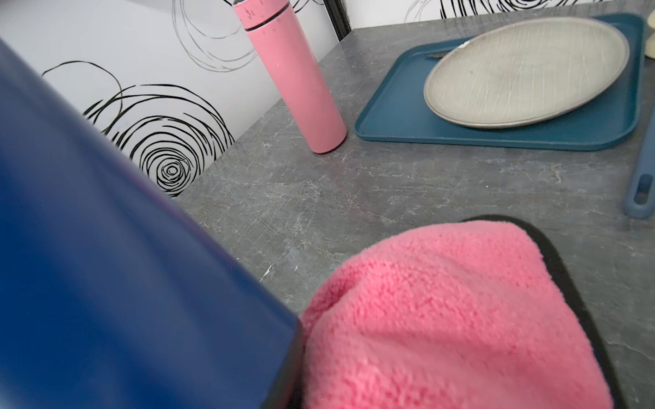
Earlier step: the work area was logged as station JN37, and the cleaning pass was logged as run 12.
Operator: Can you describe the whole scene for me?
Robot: A pink bottle stands on a grey countertop beside a blue tray holding a pale oval-looking plate. A fluffy pink cloth lies in the foreground, and a large blue object fills the left side. The white wall behind is decorated with black and grey swirls.
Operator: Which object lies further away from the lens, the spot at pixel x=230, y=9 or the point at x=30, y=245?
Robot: Of the spot at pixel x=230, y=9 and the point at x=30, y=245, the one farther from the camera is the spot at pixel x=230, y=9.
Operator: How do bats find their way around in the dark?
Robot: Many bats make high-pitched calls and listen for the echoes.
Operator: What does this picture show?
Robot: It shows a grey counter with a pink bottle, a plate on a tray, a fluffy pink cloth and a large blue object close to the camera.
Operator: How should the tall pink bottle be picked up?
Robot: Grip it firmly around the middle of its body and keep it upright as you lift.
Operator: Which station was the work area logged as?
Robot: Station JN37
